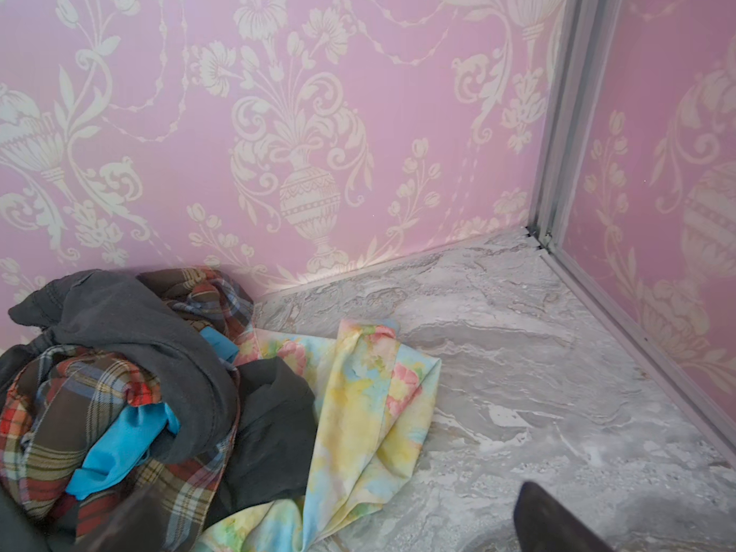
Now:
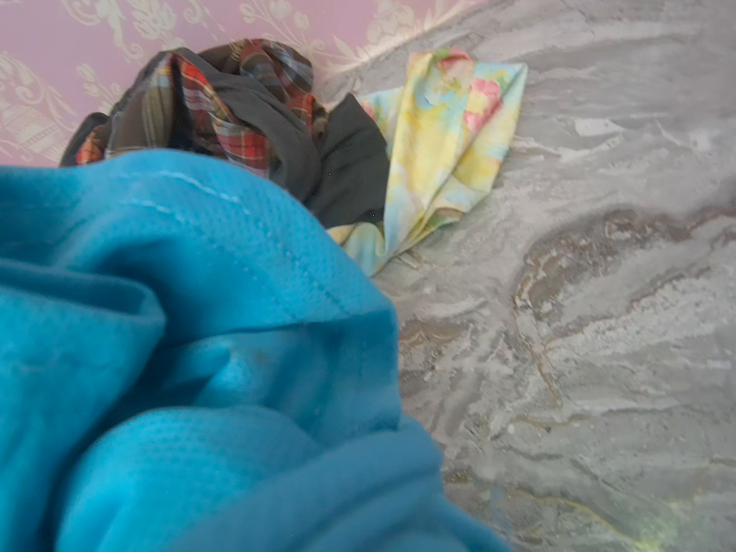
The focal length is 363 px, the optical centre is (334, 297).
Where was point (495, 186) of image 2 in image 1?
[420, 469]
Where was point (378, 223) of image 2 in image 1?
[298, 503]
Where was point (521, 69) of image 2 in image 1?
[436, 363]
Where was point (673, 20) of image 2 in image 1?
[553, 323]
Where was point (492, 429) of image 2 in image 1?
out of view
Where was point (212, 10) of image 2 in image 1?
[160, 234]
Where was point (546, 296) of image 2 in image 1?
out of view
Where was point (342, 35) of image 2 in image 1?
[284, 264]
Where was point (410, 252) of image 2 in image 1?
[337, 540]
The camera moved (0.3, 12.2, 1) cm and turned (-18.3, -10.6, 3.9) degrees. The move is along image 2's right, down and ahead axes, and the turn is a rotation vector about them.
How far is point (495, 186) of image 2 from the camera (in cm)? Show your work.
Same point in image 1: (420, 469)
Lens distortion: small, but non-square pixels can throw off triangulation
Depth ≈ 32.3 cm
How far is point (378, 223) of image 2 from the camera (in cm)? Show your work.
Same point in image 1: (298, 503)
Lens distortion: small, but non-square pixels can throw off triangulation
Depth ≈ 33.7 cm
